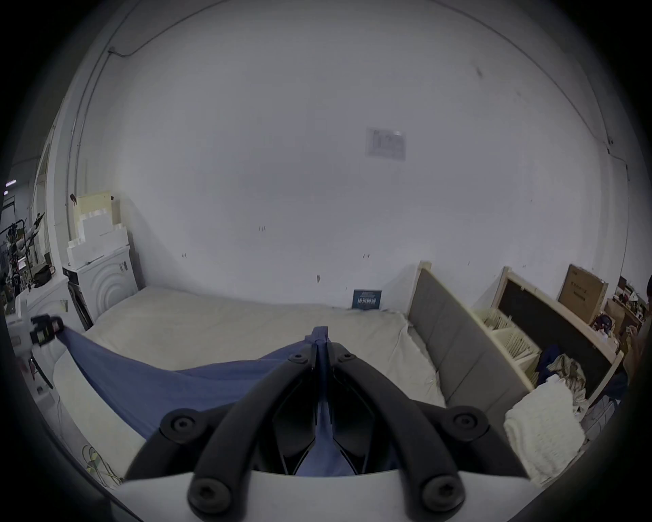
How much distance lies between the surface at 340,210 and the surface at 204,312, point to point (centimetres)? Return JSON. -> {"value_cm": 99.9}
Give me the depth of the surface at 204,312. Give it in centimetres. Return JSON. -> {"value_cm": 98.5}
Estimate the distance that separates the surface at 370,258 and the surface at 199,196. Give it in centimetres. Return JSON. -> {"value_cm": 113.4}
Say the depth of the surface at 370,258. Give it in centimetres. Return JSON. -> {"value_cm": 110.5}
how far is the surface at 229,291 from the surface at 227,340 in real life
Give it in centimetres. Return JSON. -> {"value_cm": 48.8}
